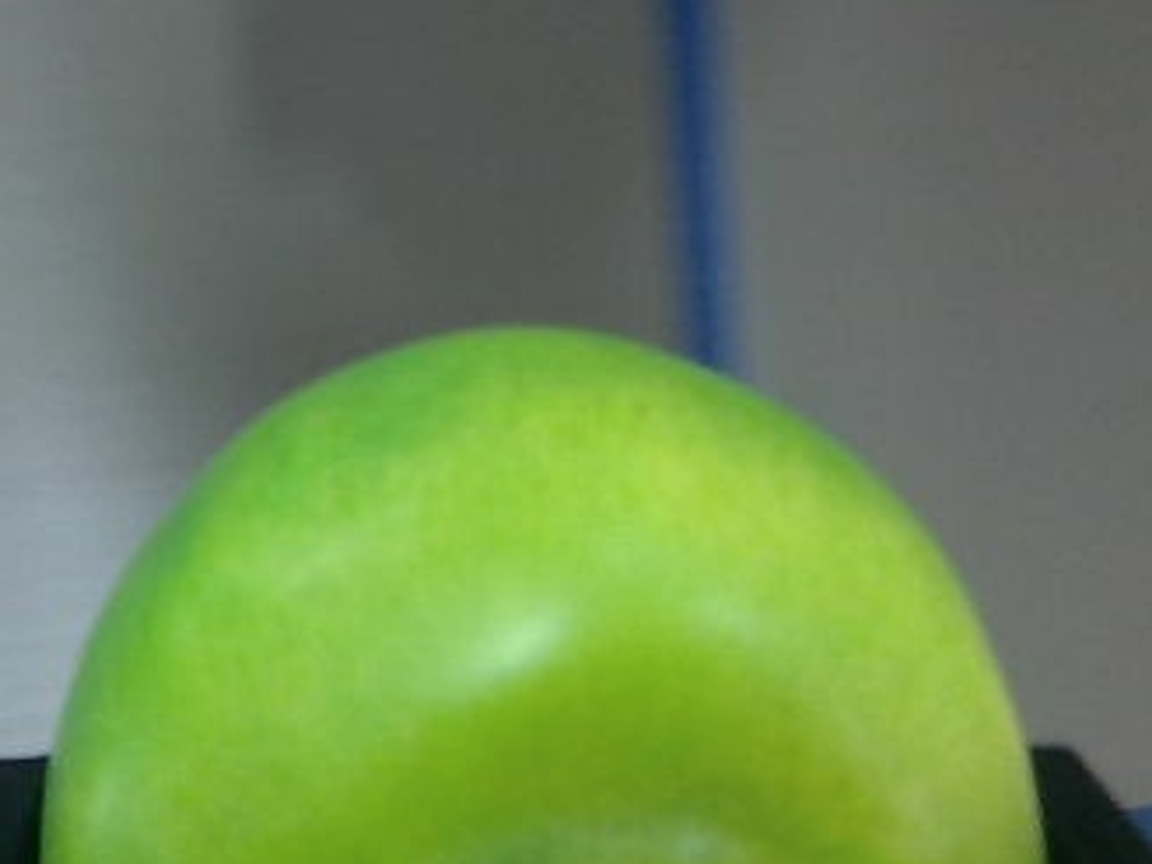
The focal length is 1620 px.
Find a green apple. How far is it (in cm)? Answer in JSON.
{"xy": [533, 701], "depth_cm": 11.5}
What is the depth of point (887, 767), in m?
0.119
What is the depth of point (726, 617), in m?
0.118
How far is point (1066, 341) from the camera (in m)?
0.310
